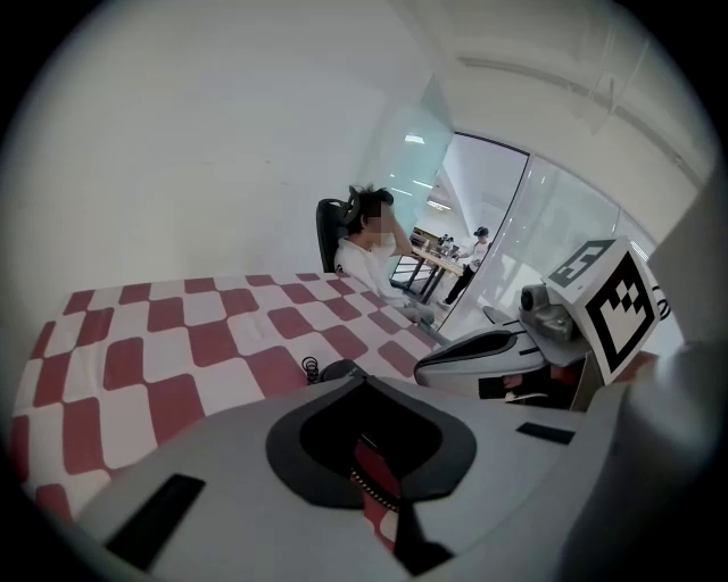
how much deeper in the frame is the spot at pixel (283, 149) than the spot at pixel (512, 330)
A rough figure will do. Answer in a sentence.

The spot at pixel (283, 149) sits deeper in the scene than the spot at pixel (512, 330), by 52 centimetres.

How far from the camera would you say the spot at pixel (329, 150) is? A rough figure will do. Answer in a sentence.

From the look of it, the spot at pixel (329, 150) is 80 centimetres from the camera.

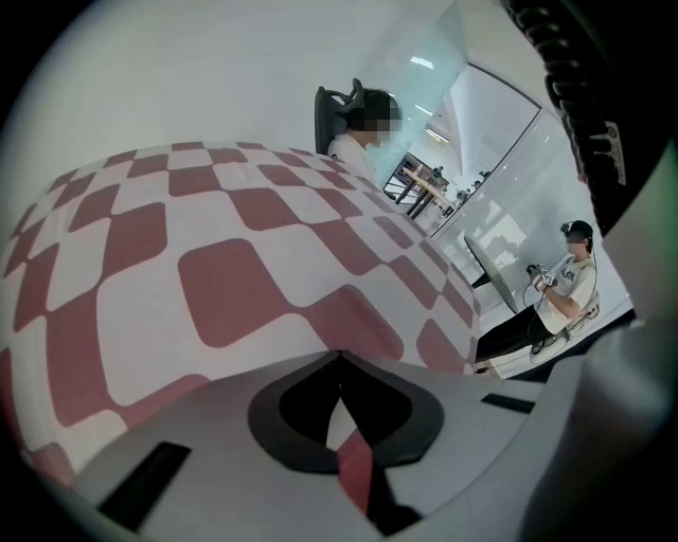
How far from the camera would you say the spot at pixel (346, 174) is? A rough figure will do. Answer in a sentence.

From the look of it, the spot at pixel (346, 174) is 40 centimetres from the camera.

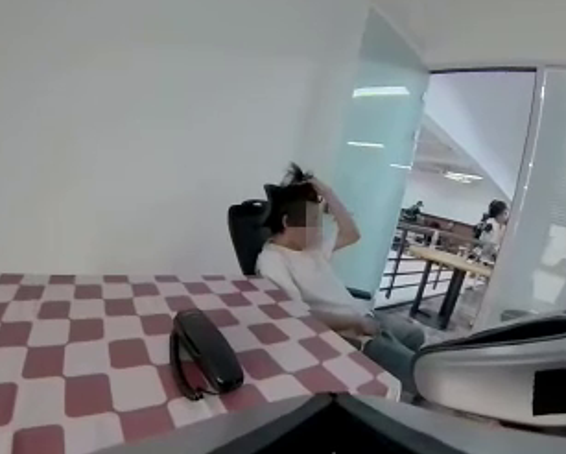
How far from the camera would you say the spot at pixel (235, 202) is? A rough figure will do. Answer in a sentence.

From the look of it, the spot at pixel (235, 202) is 145 centimetres from the camera.

